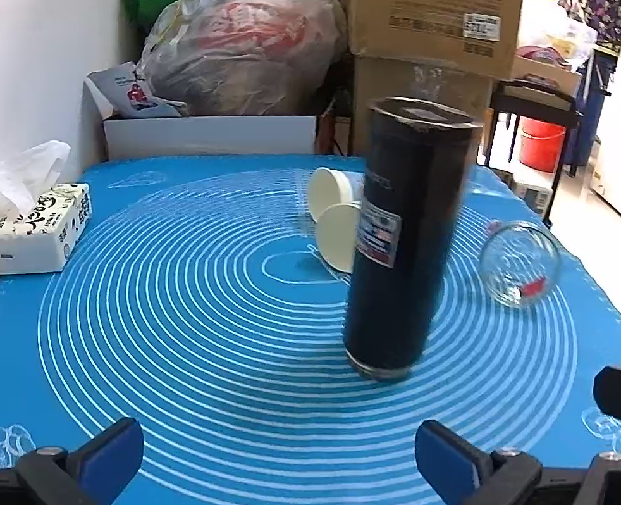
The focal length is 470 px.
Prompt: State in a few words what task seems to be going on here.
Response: Possibly tidying or picking up tabletop items

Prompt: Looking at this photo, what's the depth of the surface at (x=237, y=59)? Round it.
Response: 76 centimetres

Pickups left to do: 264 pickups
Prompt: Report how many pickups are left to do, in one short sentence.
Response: There are 264 pickups left to do.

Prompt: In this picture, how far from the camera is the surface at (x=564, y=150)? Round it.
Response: 86 centimetres

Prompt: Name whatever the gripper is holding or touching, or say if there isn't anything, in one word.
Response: Nothing

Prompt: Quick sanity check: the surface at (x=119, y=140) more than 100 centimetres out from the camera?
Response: no

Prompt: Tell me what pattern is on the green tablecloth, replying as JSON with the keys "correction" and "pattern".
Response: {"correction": "The tablecloth is blue, not green.", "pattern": "white concentric rings"}

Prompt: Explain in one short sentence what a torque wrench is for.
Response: A torque wrench tightens bolts or nuts to a set torque.

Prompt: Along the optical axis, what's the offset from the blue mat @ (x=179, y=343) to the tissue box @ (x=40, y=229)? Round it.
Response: 6 centimetres

